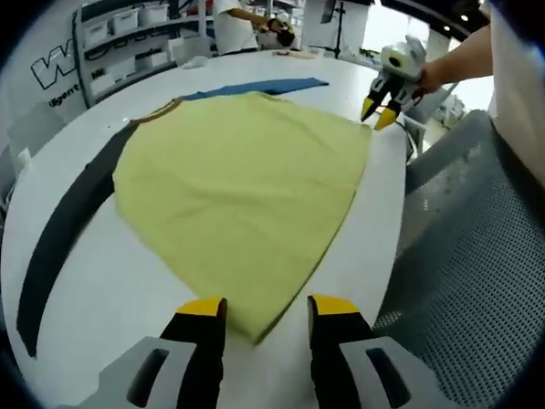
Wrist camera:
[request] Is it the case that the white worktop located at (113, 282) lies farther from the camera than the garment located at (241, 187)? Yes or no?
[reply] no
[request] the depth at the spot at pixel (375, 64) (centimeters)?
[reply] I'd say 224.8 centimeters.
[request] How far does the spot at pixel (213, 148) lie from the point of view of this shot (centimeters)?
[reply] About 23.9 centimeters from the camera.
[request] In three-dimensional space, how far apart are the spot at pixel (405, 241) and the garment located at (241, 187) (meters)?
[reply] Looks like 0.183 meters.
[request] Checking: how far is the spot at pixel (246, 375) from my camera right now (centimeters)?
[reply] Approximately 8.9 centimeters.
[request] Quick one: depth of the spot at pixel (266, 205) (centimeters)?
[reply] The depth is 18.1 centimeters.
